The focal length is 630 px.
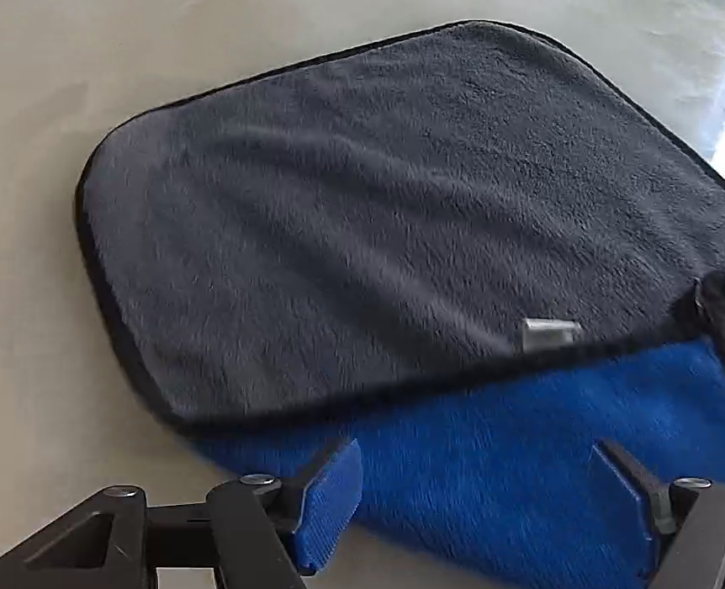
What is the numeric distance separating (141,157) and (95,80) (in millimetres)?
100

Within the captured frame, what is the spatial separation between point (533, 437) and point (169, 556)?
13.8 centimetres

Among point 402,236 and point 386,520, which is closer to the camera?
point 386,520

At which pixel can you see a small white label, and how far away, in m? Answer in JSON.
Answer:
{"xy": [550, 333], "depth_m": 0.229}

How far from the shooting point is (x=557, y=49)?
0.35 m

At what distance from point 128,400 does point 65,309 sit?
0.06 meters

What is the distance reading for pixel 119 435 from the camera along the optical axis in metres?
0.21

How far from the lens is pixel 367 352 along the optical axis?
0.22 meters

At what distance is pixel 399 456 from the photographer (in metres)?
0.19

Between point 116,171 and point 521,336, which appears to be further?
point 116,171

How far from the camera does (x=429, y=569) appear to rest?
0.588ft

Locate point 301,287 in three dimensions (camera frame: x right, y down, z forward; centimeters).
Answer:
(-2.3, -0.3, 24.1)

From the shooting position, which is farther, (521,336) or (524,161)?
(524,161)

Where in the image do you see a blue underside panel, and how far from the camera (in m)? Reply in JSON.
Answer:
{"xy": [523, 453], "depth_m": 0.194}

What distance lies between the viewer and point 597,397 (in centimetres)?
20.8

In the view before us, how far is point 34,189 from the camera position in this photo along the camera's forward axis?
0.29 meters

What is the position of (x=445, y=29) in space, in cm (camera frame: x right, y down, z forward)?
(4.5, -16.0, 36.0)

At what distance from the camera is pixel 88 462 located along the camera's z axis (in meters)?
0.20

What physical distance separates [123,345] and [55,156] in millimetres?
138
